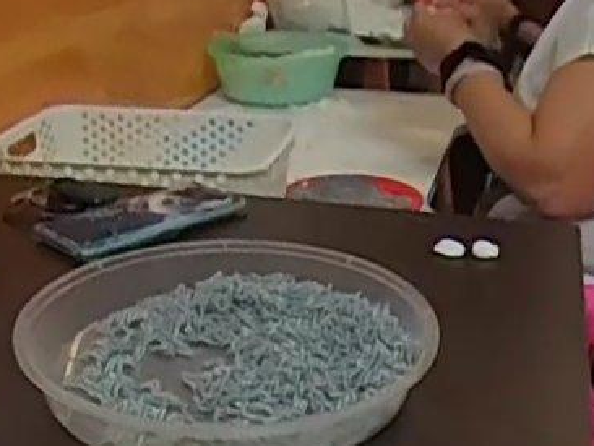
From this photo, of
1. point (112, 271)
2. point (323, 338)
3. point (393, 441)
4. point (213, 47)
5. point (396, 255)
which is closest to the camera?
point (393, 441)

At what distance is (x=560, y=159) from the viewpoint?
3.421 feet

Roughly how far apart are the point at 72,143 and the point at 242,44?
0.68 meters

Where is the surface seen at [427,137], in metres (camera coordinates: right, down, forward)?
(0.198, -0.130, 1.437)

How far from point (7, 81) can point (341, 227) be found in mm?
1030

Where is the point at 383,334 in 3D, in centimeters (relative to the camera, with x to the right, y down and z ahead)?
(5.1, 6.6, 56.4)

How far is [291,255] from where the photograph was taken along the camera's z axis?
2.126 ft

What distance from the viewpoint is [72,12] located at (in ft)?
5.10

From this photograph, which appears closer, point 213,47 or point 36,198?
point 36,198

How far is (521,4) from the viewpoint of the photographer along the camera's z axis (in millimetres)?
1964

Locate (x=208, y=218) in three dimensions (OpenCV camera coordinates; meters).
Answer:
(-0.074, -0.004, 0.792)

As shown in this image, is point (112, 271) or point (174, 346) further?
point (112, 271)

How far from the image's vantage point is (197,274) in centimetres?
65.3

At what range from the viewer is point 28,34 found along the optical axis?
5.174 feet

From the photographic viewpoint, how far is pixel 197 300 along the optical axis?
613 mm

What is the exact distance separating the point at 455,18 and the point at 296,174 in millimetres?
299

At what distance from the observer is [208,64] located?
1742 mm

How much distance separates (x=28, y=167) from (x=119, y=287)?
0.34m

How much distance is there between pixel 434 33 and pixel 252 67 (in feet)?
1.39

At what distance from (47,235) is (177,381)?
0.26 metres

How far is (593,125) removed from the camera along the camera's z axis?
3.351ft

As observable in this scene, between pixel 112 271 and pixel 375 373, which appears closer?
pixel 375 373

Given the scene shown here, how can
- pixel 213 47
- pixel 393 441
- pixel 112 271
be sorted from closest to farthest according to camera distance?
pixel 393 441 → pixel 112 271 → pixel 213 47
